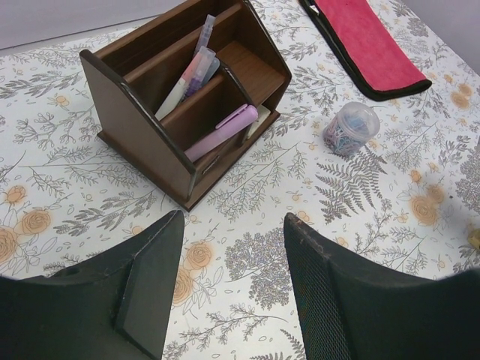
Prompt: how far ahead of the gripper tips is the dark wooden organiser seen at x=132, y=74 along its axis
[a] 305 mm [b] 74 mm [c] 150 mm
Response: [c] 150 mm

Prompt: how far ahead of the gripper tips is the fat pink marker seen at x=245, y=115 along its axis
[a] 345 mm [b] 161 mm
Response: [b] 161 mm

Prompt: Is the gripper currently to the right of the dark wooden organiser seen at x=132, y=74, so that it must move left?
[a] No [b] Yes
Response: [b] Yes

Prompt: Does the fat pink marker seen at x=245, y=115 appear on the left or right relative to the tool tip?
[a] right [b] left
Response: [a] right

